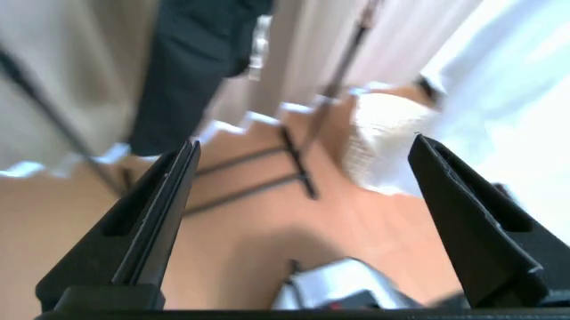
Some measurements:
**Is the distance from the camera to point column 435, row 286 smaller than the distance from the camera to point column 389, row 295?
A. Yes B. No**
B

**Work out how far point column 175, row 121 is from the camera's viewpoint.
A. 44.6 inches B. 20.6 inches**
B

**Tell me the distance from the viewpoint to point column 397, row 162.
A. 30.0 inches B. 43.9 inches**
B

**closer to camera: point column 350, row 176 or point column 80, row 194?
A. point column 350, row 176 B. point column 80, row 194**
B

